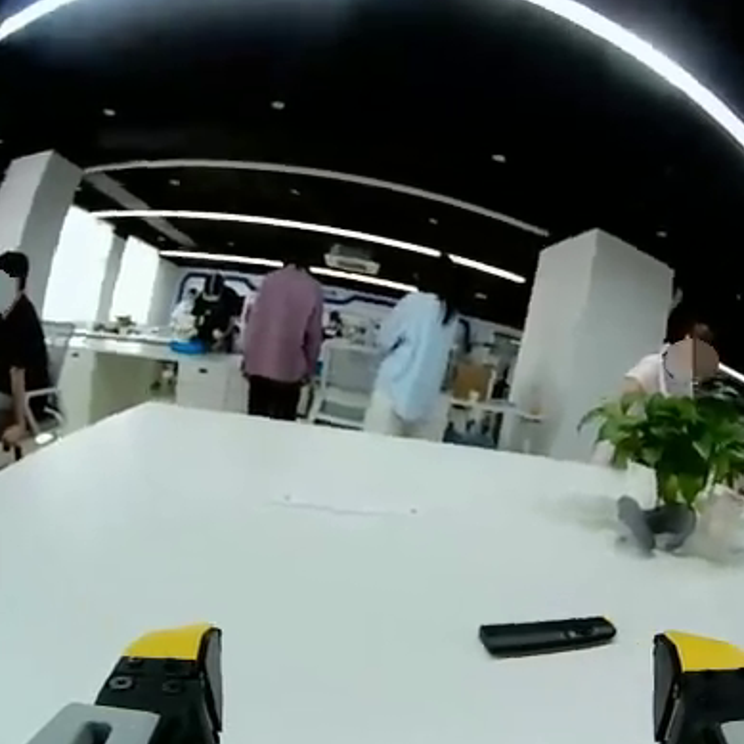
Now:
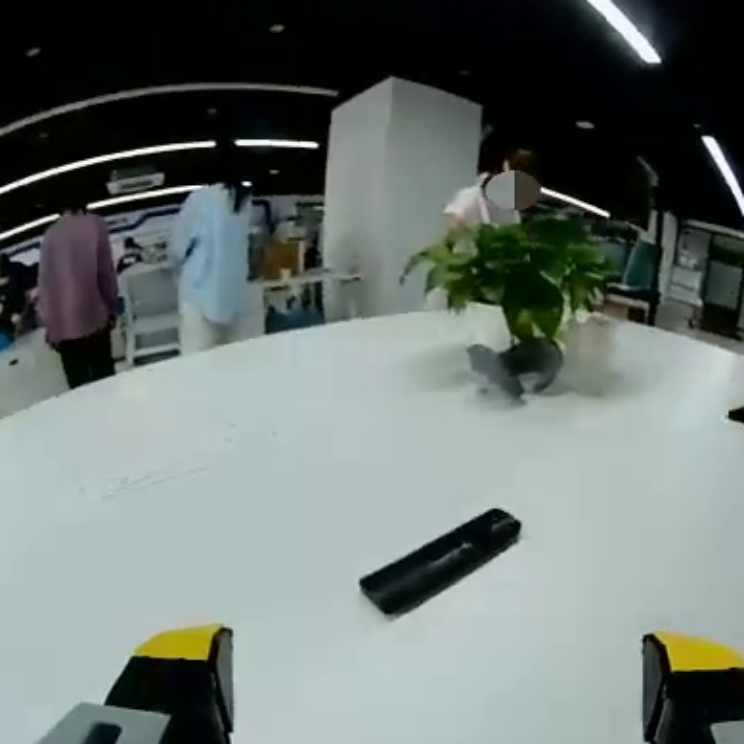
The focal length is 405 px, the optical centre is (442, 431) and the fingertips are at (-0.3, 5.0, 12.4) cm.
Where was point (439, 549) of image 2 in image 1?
[551, 627]
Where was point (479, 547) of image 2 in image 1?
[580, 638]
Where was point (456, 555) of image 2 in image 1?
[562, 636]
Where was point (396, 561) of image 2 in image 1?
[518, 623]
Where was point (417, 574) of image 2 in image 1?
[528, 637]
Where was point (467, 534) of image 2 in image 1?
[574, 626]
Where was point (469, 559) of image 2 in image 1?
[571, 642]
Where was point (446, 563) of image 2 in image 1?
[554, 638]
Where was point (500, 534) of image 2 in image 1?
[599, 635]
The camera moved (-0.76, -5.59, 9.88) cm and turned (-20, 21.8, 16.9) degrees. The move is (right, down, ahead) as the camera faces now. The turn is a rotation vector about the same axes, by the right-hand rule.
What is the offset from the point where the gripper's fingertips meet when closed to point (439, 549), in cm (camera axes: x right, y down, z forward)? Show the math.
Same point in image 1: (551, 627)
Lens distortion: too large to triangulate
Estimated depth ≈ 32.1 cm
Right of the camera ≈ -0.2 cm
Down from the camera ≈ 9.6 cm
From the fingertips = (right, down, depth) - fingertips = (-0.2, 9.6, 32.1) - (-0.3, 5.0, 12.4) = (0.1, 4.6, 19.7) cm
Would the fingertips close on that exact spot? no
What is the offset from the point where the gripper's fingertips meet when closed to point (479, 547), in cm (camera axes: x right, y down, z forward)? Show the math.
Same point in image 1: (580, 638)
Lens distortion: too large to triangulate
Estimated depth ≈ 32.4 cm
Right of the camera ≈ 3.0 cm
Down from the camera ≈ 9.6 cm
From the fingertips = (right, down, depth) - fingertips = (3.0, 9.6, 32.4) - (-0.3, 5.0, 12.4) = (3.3, 4.6, 20.0) cm
Would the fingertips close on that exact spot? no
